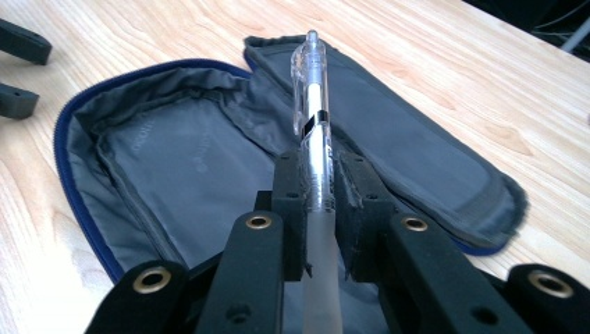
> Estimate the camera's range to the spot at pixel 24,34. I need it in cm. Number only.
22.9
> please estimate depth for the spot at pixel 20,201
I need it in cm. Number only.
18.3
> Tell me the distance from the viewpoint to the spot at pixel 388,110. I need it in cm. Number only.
21.9
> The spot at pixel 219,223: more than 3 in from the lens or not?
Yes
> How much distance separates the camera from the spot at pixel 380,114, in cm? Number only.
21.4
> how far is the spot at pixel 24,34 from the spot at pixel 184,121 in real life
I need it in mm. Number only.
144
